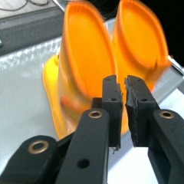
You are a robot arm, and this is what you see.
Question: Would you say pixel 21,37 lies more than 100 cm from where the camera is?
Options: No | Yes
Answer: Yes

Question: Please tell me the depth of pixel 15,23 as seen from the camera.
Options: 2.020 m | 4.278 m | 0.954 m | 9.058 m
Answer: 2.020 m

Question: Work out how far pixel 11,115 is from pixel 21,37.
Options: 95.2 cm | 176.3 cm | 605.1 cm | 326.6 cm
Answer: 176.3 cm

